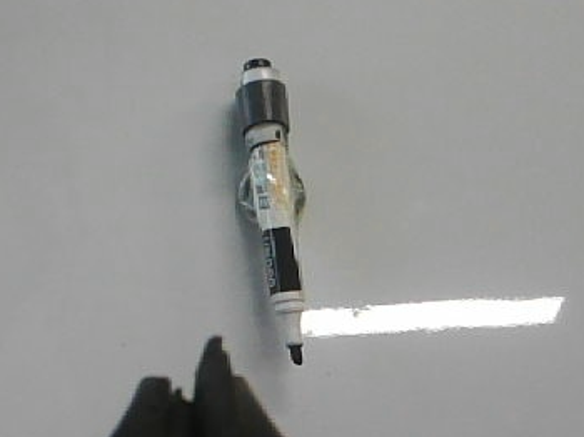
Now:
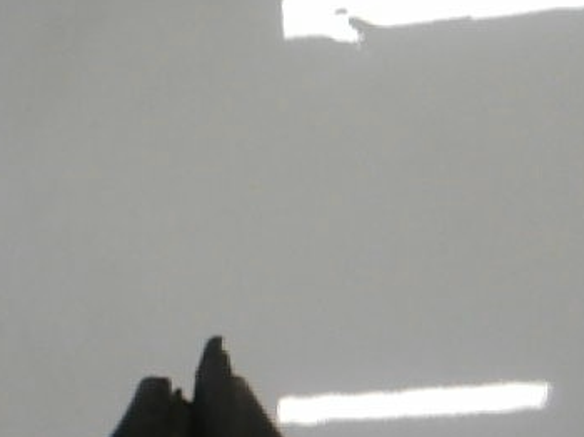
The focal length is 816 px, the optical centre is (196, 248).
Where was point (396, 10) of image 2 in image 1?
out of view
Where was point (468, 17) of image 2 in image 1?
out of view
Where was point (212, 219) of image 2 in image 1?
out of view
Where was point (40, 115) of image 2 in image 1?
out of view
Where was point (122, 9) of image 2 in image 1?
out of view
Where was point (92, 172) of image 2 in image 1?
out of view
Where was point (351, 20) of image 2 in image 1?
out of view
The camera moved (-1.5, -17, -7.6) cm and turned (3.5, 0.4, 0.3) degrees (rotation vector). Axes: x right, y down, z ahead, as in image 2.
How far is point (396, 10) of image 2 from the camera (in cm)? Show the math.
Match in image 1: out of view, so can't triangulate
Depth ≈ 50.7 cm
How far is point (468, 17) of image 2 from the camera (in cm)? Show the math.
Match in image 1: out of view, so can't triangulate
Depth ≈ 50.5 cm
